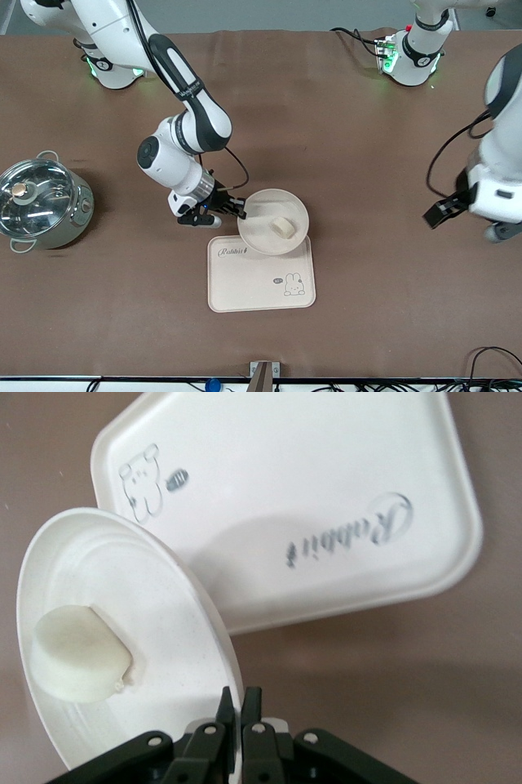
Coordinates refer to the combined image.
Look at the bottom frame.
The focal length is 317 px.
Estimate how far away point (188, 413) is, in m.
0.262
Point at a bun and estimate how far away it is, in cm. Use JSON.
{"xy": [80, 650], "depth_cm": 19.7}
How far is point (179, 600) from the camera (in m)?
0.178
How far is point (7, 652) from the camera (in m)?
0.496
